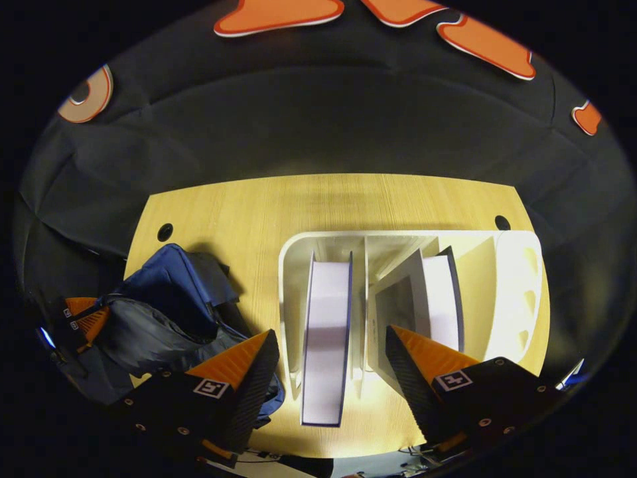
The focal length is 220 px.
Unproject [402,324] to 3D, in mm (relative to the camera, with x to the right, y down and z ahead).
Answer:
(81, 94, 181)

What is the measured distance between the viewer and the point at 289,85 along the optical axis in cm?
19.8

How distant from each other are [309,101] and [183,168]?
0.971 ft

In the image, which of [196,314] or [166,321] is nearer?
[166,321]

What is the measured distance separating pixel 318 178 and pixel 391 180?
16.9 centimetres

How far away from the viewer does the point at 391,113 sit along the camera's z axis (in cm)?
24.8

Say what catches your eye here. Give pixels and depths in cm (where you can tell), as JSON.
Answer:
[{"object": "bookshelf", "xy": [515, 292]}, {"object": "wooden table", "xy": [322, 200], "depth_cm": 44.0}]

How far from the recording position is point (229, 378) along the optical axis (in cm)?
7.5

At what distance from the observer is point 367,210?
0.426 m

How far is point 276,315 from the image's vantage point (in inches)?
13.64

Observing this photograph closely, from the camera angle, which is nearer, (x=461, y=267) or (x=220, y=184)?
(x=461, y=267)

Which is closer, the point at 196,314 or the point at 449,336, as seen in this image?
the point at 449,336

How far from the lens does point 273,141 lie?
0.328m

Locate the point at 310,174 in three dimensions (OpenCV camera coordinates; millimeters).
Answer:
(-19, -166, 467)

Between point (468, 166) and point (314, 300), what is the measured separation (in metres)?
0.475

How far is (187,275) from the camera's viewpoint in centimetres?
27.0

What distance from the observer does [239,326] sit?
0.308 metres

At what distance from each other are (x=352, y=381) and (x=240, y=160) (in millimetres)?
522
